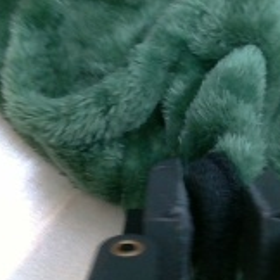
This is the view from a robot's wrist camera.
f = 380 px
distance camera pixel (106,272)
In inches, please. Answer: 2.5 inches.
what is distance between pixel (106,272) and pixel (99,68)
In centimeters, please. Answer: 8.4 centimeters.
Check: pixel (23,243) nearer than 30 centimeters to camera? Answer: Yes.
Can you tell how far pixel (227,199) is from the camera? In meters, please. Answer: 0.083 meters.
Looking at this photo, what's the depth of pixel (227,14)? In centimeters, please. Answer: 10.0 centimeters.
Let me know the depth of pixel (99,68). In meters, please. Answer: 0.132 meters.
